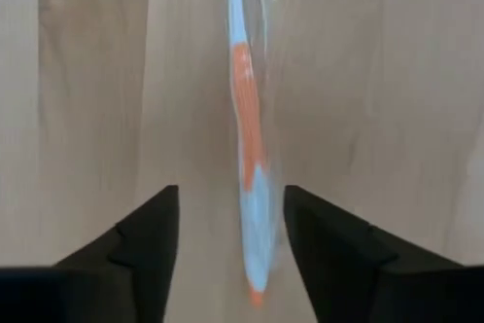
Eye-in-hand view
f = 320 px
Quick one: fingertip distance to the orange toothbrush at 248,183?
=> about 3.4 cm
